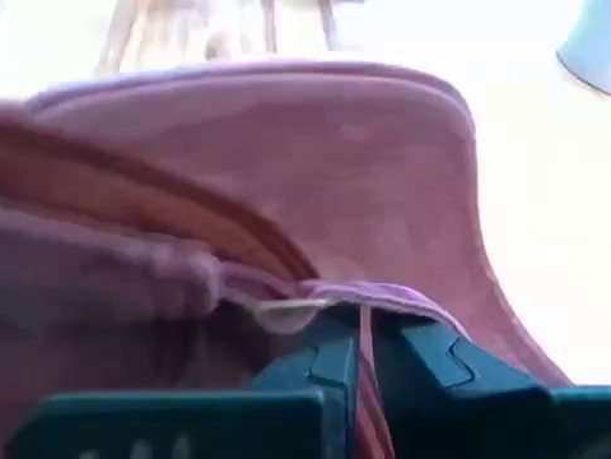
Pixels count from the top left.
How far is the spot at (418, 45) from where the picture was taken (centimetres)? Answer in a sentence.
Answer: Its depth is about 28.9 centimetres.
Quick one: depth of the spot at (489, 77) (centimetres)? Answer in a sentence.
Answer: That's 27.3 centimetres.
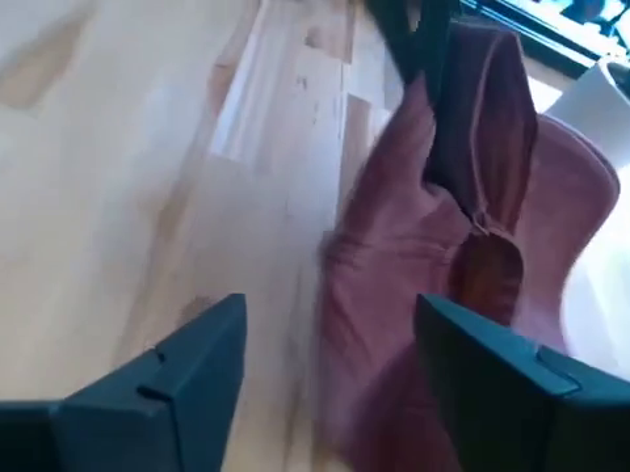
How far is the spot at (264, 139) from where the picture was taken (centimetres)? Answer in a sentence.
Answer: Its depth is about 28.6 centimetres.
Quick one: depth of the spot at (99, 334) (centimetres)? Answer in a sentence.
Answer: That's 18.2 centimetres.
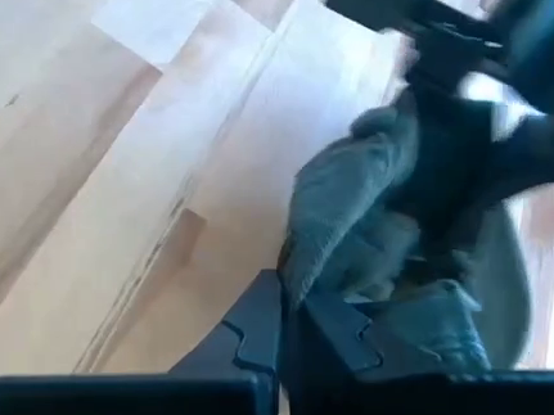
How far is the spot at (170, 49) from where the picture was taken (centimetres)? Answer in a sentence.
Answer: Its depth is about 21.9 centimetres.
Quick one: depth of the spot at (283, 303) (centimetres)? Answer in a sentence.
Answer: That's 8.7 centimetres.
